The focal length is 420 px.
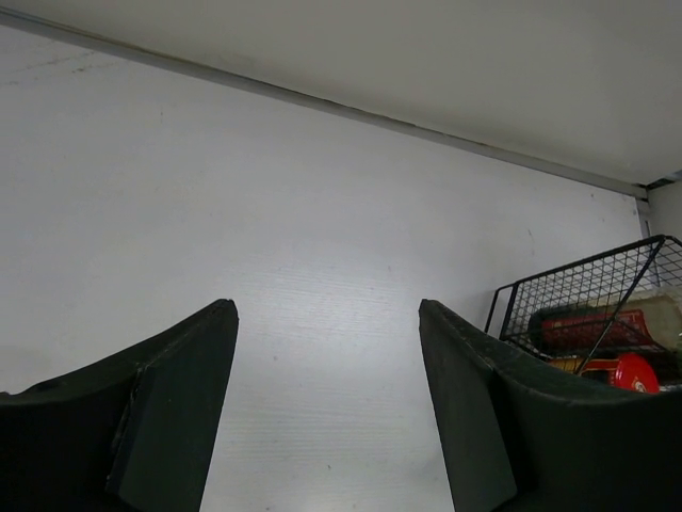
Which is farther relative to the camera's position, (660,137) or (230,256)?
(660,137)

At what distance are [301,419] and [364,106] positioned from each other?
1.381 feet

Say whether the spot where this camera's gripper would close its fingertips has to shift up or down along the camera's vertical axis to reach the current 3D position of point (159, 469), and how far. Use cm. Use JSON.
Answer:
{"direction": "down", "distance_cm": 2.7}

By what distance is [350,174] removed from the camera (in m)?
0.553

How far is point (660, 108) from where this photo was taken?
577mm

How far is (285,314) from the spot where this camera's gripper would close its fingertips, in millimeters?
331

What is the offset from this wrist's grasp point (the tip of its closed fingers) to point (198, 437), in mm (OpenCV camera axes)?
(-33, 30, -40)

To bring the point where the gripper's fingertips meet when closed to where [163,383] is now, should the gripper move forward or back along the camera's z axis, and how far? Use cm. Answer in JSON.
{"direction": "back", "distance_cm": 6.1}

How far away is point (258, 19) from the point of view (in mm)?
458

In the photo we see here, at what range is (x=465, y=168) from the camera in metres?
0.628

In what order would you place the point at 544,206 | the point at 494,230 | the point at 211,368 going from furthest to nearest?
the point at 544,206, the point at 494,230, the point at 211,368

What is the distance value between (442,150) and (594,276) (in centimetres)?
32.0

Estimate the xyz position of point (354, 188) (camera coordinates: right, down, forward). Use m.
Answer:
(0.014, -0.097, 0.550)

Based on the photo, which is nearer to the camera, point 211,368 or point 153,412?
point 153,412

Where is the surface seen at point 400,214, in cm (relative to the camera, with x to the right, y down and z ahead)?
(7.6, -6.3, 56.4)

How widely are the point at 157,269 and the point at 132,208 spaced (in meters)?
0.072

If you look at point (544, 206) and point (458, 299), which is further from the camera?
point (544, 206)

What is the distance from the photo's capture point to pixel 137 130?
1.539 ft

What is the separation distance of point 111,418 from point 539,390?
7.1 centimetres

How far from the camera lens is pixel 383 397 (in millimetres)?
485

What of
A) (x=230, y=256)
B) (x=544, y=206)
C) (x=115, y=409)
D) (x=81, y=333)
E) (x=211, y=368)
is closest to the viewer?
(x=115, y=409)

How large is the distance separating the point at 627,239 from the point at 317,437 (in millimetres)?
629

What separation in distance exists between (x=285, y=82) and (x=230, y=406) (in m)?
0.405

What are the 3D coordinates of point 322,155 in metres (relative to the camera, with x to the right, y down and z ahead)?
(-0.028, -0.140, 0.546)

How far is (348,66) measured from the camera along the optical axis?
51.8cm

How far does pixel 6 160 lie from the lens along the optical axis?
41.5 cm

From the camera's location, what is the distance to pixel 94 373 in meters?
0.082
